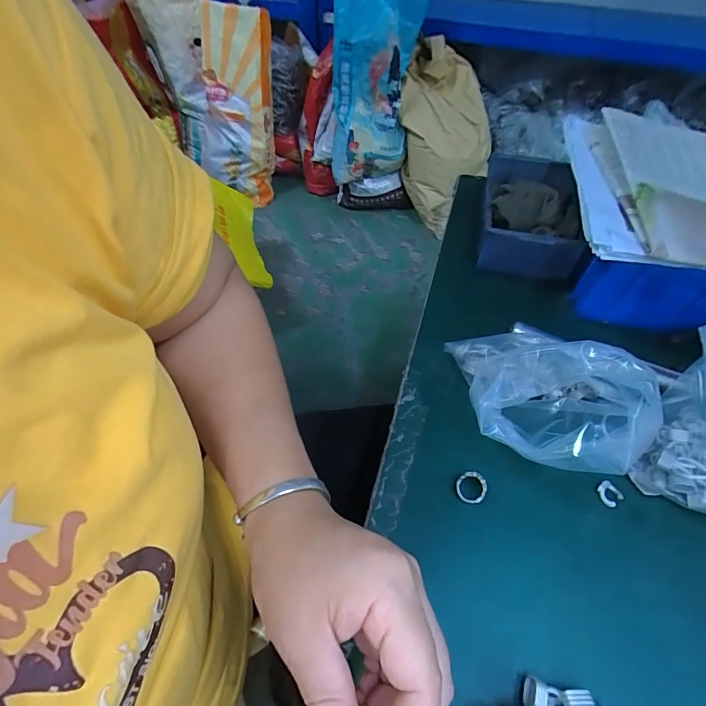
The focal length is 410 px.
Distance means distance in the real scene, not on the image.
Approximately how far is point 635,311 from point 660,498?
0.165 meters

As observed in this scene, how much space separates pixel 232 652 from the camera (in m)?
0.309

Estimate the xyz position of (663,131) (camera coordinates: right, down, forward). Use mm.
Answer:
(279, -199, 372)

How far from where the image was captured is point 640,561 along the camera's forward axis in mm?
273

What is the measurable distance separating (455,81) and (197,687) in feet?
5.887

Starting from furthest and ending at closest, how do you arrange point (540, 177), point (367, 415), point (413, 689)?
1. point (367, 415)
2. point (540, 177)
3. point (413, 689)

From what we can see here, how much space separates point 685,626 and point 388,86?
1721 mm

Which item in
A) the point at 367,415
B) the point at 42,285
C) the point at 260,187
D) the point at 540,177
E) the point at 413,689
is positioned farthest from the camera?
the point at 260,187

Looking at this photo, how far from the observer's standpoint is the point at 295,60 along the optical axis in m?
2.003

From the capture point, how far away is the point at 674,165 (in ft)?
1.156

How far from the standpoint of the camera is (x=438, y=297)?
0.403 meters

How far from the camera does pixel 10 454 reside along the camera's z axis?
131mm

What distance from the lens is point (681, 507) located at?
28.7 cm

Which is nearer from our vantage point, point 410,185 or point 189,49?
point 410,185

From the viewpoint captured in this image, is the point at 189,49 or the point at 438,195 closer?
the point at 438,195

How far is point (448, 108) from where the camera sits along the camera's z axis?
1.730m

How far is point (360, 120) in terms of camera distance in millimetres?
1596

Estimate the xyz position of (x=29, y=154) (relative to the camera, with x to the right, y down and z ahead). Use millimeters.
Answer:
(-101, -62, 129)

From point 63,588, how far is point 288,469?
105mm

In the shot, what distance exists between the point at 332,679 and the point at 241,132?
2049 mm

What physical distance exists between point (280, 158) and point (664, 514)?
214.9 centimetres

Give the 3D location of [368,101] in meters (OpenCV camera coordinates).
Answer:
(0.064, -1.019, 1.680)
